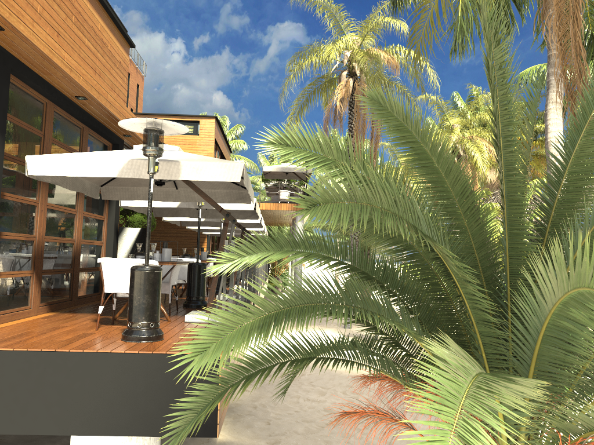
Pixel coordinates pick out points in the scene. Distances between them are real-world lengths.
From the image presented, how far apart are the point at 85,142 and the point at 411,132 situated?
5542 millimetres

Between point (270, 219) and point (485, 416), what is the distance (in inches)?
1062

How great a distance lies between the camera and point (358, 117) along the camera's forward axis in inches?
750

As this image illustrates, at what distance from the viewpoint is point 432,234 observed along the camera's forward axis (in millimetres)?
3476

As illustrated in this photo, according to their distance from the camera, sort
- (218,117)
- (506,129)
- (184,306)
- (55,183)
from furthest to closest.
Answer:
1. (218,117)
2. (184,306)
3. (55,183)
4. (506,129)

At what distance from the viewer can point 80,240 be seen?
318 inches

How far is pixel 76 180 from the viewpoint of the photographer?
23.1 feet

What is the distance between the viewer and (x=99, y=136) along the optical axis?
28.8ft

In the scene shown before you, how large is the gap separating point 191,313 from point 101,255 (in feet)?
11.0

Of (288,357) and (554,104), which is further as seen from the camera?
(554,104)

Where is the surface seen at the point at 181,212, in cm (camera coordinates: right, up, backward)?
(-256, -1, -1137)

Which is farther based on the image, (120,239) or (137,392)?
(120,239)

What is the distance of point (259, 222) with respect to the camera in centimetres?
1240

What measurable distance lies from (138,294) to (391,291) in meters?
2.40

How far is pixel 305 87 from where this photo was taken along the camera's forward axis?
21.9 meters

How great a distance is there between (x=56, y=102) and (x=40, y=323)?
294cm

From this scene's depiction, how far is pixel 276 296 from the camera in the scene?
3383 millimetres

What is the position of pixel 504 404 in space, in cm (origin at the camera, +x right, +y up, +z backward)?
(139, -129, -345)

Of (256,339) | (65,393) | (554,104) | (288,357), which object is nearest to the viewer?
(256,339)

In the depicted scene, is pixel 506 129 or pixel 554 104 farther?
pixel 554 104

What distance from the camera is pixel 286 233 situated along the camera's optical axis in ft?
15.4

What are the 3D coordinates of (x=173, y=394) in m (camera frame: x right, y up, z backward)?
(-1.06, -1.57, -4.41)

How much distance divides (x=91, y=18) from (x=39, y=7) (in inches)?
68.6
